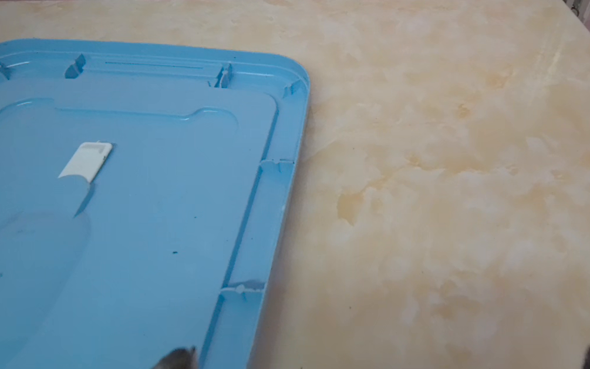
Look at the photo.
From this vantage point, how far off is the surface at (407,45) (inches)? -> Approximately 12.6in
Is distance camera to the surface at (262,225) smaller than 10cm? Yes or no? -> No
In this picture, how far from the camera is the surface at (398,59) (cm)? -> Approximately 31.0cm
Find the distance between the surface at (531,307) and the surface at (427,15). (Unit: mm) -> Approximately 268mm
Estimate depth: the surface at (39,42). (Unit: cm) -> Approximately 33.1cm
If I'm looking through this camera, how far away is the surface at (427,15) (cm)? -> Approximately 34.7cm
